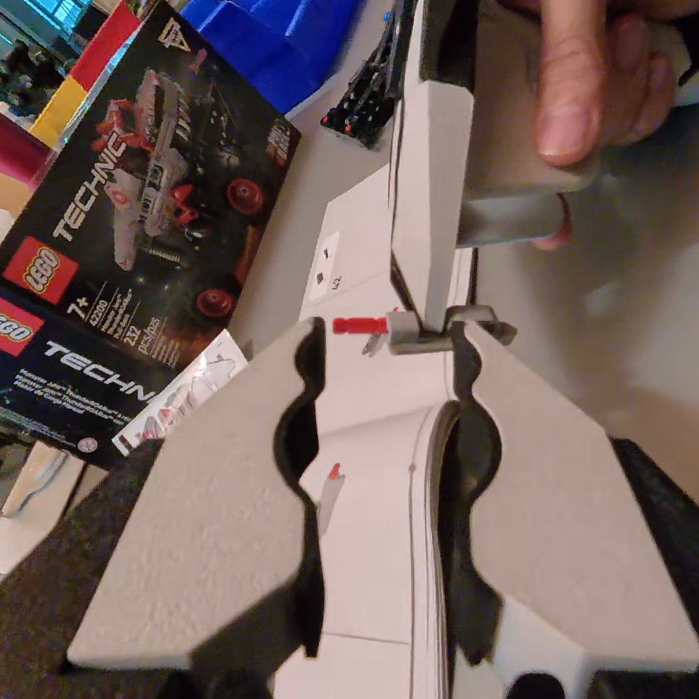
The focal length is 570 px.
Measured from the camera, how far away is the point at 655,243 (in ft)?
0.634

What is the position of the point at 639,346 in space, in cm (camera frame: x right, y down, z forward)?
(9.5, 0.0, 17.7)

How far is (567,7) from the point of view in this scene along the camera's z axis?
16.0 centimetres

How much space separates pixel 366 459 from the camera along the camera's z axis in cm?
21.1

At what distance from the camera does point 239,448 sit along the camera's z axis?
3.68 inches

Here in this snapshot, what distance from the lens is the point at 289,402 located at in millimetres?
104

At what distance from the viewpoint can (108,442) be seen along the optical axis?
398 mm

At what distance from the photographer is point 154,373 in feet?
1.249

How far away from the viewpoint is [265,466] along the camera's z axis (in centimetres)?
8.9

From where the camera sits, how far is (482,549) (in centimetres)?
7.3
